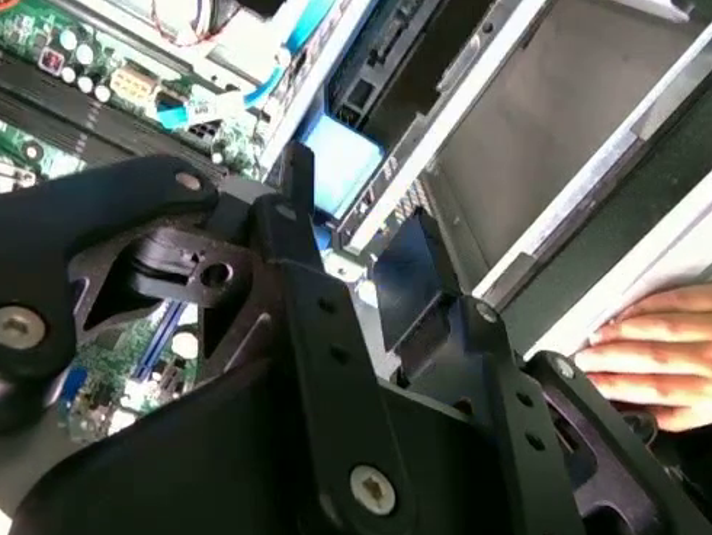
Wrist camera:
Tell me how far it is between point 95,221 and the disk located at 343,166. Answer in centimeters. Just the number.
9.6
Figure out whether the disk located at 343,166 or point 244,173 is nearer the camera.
disk located at 343,166
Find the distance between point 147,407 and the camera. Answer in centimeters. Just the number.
41.5
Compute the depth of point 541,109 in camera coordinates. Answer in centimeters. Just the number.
25.0
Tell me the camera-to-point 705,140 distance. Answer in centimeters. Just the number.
15.7
